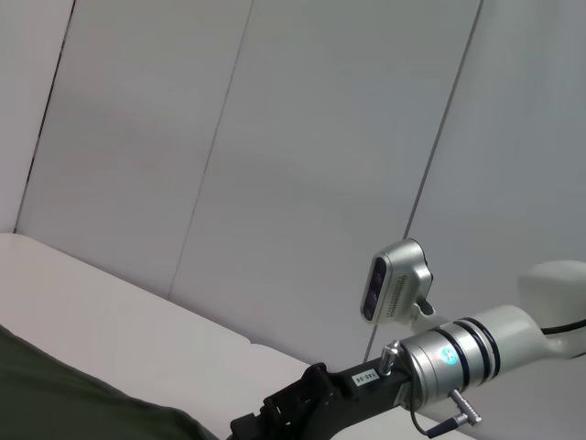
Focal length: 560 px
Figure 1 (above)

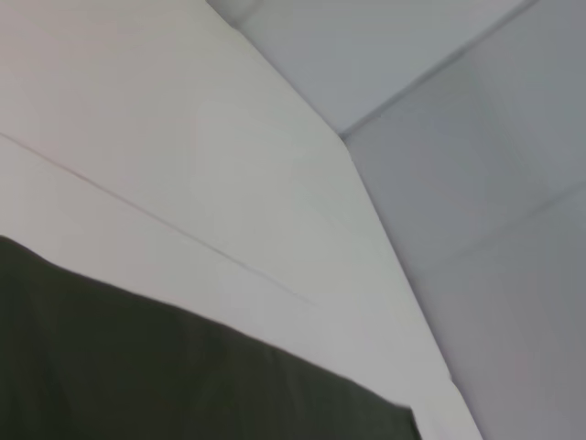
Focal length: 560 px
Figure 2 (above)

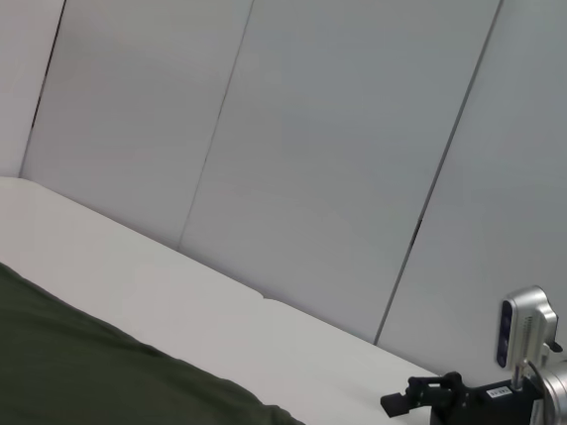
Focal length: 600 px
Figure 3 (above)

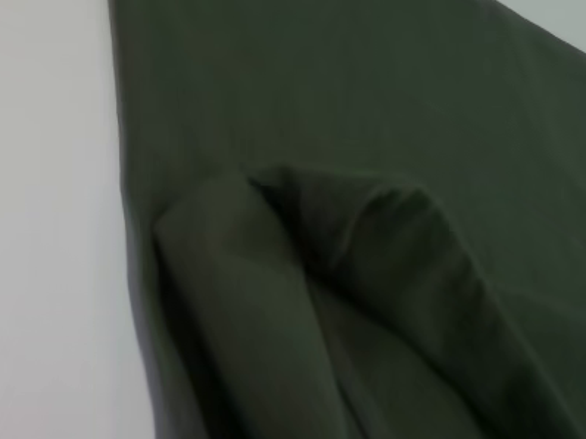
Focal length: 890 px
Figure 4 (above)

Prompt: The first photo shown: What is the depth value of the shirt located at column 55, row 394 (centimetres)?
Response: 56.0

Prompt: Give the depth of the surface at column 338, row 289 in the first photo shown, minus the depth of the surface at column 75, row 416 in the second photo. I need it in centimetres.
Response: 62.8

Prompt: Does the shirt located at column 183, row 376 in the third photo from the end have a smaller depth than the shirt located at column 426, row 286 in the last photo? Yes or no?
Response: no

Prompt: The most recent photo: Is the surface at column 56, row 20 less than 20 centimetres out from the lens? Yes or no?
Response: no

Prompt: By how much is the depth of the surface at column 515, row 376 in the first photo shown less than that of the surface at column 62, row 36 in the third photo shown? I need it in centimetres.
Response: 29.6

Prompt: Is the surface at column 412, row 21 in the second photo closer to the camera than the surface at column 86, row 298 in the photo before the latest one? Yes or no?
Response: no

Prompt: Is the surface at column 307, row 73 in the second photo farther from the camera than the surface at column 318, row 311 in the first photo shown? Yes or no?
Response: yes

